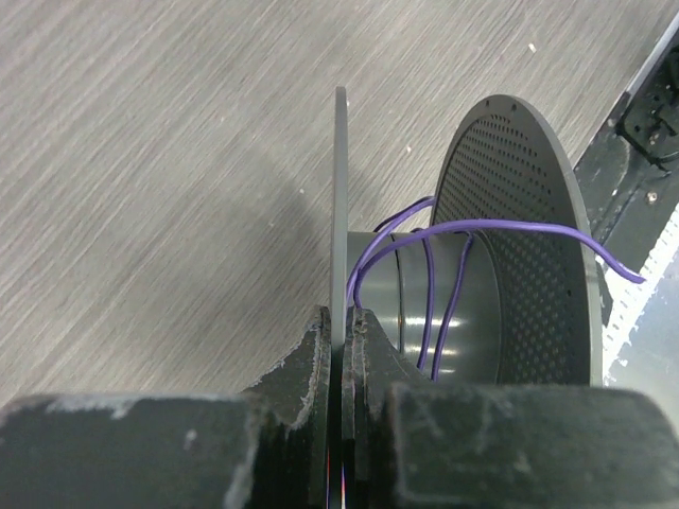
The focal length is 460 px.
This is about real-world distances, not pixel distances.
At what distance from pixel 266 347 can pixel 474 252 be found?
0.197 metres

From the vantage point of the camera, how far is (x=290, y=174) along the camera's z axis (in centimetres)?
34.9

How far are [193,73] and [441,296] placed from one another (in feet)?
0.874

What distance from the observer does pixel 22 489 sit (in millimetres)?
30

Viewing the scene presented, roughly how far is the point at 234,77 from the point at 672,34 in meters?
0.432

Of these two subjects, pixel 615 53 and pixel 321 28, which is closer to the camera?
pixel 321 28

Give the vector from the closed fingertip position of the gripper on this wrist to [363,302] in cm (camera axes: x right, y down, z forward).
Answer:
(0.8, 0.0, 2.4)

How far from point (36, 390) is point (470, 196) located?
296 millimetres

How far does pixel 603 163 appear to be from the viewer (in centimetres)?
41.3

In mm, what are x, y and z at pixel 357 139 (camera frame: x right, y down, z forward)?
(14, -91, 363)

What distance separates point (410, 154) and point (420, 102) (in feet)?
0.152

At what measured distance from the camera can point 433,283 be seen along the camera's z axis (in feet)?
0.576

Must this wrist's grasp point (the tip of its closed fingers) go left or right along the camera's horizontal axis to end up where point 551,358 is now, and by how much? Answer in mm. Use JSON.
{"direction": "right", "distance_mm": 61}

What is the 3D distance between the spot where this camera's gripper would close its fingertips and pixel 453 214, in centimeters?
9.1

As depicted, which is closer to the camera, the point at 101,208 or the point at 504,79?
the point at 101,208

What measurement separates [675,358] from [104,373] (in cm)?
47.8

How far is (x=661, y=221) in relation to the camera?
0.419 meters

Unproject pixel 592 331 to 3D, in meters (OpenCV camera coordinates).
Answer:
(0.065, 0.020, 0.115)

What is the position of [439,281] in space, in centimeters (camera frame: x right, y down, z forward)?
(3.9, 1.1, 17.8)

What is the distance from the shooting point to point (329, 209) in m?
0.354

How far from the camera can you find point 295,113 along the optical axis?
0.354 meters

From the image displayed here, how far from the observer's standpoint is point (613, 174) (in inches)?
16.30

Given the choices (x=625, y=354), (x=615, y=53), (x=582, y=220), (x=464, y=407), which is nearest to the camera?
(x=464, y=407)

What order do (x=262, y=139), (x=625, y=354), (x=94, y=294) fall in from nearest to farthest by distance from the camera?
(x=94, y=294) < (x=262, y=139) < (x=625, y=354)

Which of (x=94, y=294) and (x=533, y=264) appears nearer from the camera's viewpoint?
(x=533, y=264)

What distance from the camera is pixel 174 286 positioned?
1.064 feet

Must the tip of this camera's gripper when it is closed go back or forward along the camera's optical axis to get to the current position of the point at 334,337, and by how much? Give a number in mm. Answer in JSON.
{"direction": "back", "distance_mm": 41}
